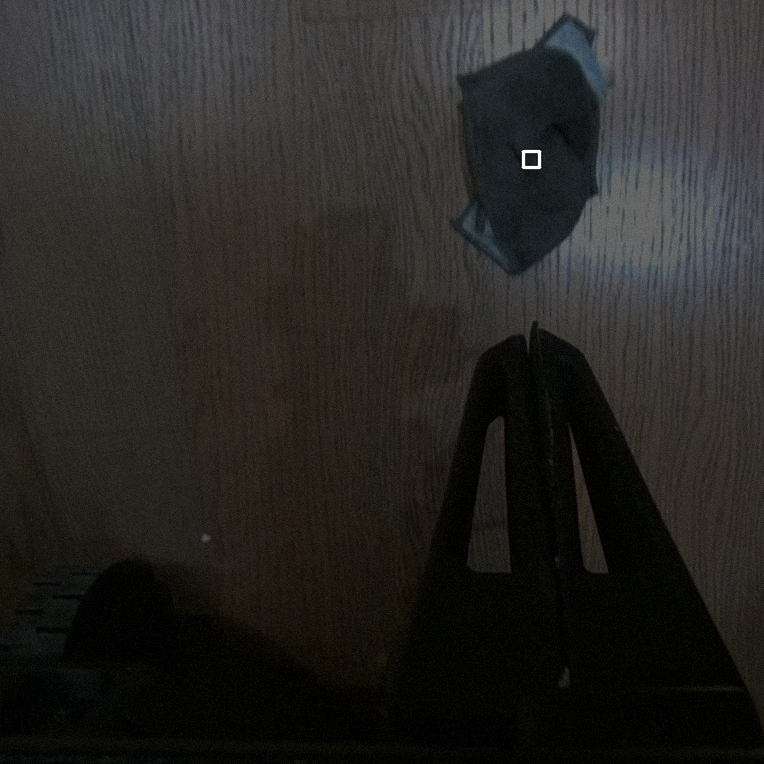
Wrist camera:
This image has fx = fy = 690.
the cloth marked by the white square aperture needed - 97mm.
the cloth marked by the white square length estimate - 151mm.
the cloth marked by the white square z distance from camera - 439mm.
